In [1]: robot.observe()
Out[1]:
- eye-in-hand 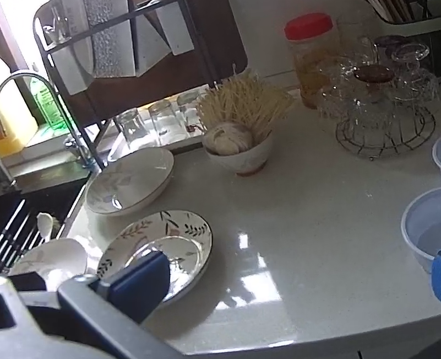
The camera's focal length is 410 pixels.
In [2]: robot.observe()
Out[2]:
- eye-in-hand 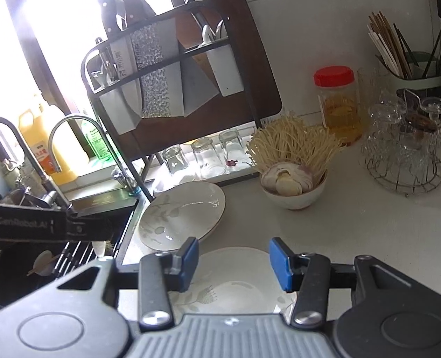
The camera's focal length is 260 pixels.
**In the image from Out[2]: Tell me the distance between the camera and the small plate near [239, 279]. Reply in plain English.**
Relative to the camera, the small plate near [239, 279] sits at a depth of 0.366 m.

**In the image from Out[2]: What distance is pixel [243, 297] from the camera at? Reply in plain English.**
From where the picture was taken, pixel [243, 297] is about 0.340 m away.

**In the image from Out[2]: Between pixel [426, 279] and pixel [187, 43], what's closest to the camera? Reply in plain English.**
Of pixel [426, 279] and pixel [187, 43], the lower depth value goes to pixel [426, 279].

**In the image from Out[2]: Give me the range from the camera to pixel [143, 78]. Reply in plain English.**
The distance from the camera to pixel [143, 78] is 0.443 m.

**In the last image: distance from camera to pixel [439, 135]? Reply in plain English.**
In camera coordinates, pixel [439, 135] has a depth of 0.345 m.

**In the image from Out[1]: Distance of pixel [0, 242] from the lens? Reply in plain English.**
Pixel [0, 242] lies at roughly 0.851 m from the camera.

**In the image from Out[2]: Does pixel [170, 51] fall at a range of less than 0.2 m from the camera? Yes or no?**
no

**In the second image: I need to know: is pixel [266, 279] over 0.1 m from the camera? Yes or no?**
yes

